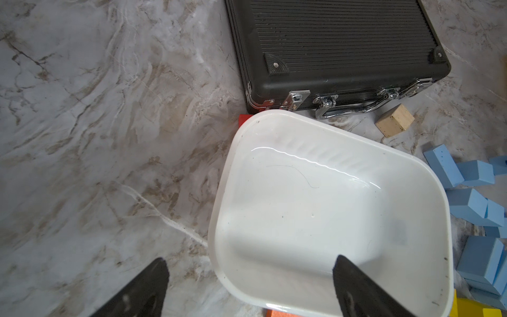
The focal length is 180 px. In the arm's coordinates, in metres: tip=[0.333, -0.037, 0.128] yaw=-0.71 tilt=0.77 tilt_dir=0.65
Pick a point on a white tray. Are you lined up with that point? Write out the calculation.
White tray: pixel (321, 194)
Where the gripper would land if lowered straight down: (231, 239)
Gap right in the image ≈ 0.117 m
Gap up in the image ≈ 0.049 m
Image right, in the arm's axes = (cos(yaw), sin(yaw)) = (cos(-0.71), sin(-0.71)) = (0.758, -0.652)
Image up, in the arm's axes = (-sin(yaw), cos(yaw)) = (0.652, 0.758)
Move = gap right × image right + gap up × image up = 0.117 × (0.758, -0.652) + 0.049 × (0.652, 0.758) = (0.121, -0.039) m
Goal = tip + move = (0.333, -0.037) + (0.121, -0.039) = (0.454, -0.076) m
Distance to move = √(0.121² + (-0.039)²) = 0.127 m
Lined up (within 0.02 m)? 0.127 ≥ 0.02, so no
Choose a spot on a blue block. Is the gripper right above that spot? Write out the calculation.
Blue block: pixel (441, 162)
Where the gripper would land if lowered straight down: (231, 239)
Gap right in the image ≈ 0.323 m
Gap up in the image ≈ 0.100 m
Image right, in the arm's axes = (cos(yaw), sin(yaw)) = (cos(-0.71), sin(-0.71)) = (0.758, -0.652)
Image up, in the arm's axes = (-sin(yaw), cos(yaw)) = (0.652, 0.758)
Move = gap right × image right + gap up × image up = 0.323 × (0.758, -0.652) + 0.100 × (0.652, 0.758) = (0.310, -0.135) m
Goal = tip + move = (0.333, -0.037) + (0.310, -0.135) = (0.643, -0.172) m
Distance to move = √(0.310² + (-0.135)²) = 0.338 m
Lined up (within 0.02 m)? 0.338 ≥ 0.02, so no
